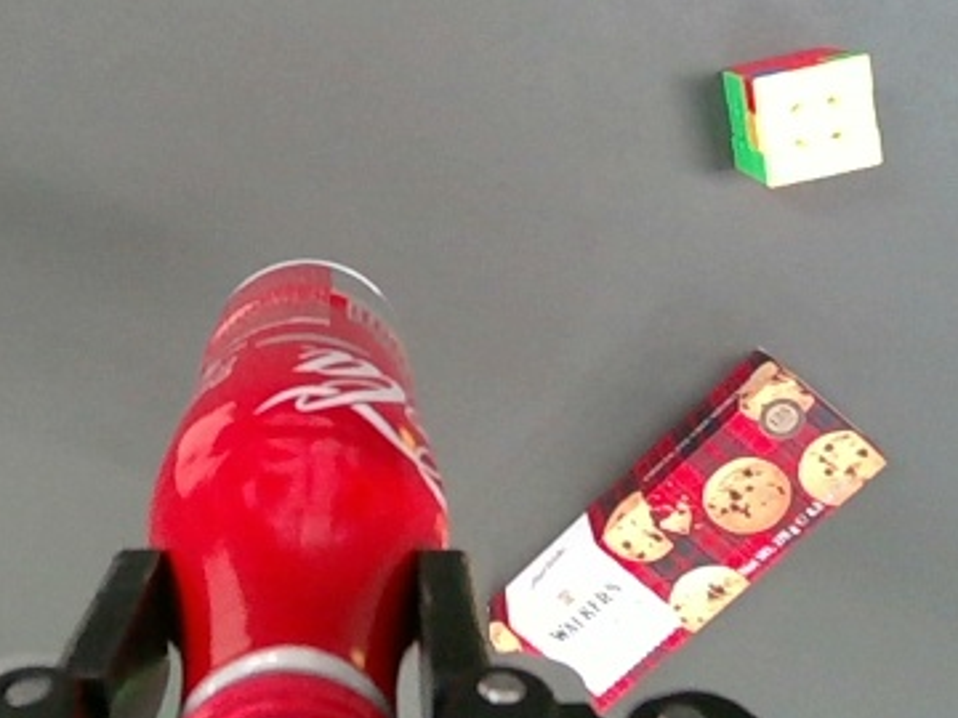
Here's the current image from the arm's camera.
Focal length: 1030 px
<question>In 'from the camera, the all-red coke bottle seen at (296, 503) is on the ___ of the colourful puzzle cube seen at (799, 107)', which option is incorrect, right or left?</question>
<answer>Right.</answer>
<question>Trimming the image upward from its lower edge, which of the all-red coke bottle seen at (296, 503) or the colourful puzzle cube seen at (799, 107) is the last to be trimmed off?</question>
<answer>The colourful puzzle cube.</answer>
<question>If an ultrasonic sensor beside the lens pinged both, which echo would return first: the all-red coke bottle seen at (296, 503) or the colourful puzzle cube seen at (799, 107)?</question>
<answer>The all-red coke bottle.</answer>
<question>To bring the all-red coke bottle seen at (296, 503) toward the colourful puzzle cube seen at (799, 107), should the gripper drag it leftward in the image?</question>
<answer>No.</answer>
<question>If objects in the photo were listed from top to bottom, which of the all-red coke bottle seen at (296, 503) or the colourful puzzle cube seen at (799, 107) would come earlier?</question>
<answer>The colourful puzzle cube.</answer>
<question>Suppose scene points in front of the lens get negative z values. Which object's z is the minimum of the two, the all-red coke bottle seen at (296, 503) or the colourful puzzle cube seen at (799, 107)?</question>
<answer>The colourful puzzle cube.</answer>
